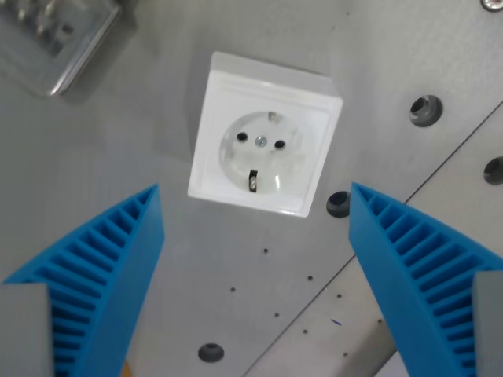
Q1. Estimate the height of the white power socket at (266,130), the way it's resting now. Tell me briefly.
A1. Its top is 5.1 cm up.

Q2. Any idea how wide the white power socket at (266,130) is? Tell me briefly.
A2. 6.0 cm

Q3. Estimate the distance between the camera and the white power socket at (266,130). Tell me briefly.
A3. I'd say 23.1 cm.

